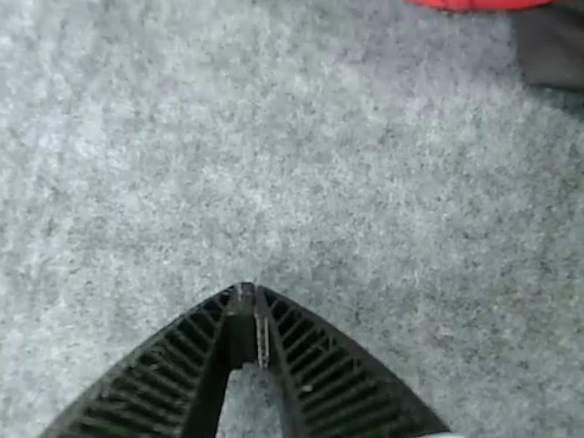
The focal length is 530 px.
| real distance the surface at x=201, y=364 to the surface at x=200, y=86 (centimeters) | 9.4 |
| the surface at x=11, y=384 distance from lens (centimeters) | 16.4 |
| lens-to-surface at x=500, y=25 distance (centimeters) | 16.2 |
| distance the surface at x=500, y=25 to the surface at x=252, y=389 (centimeters) | 13.1 |
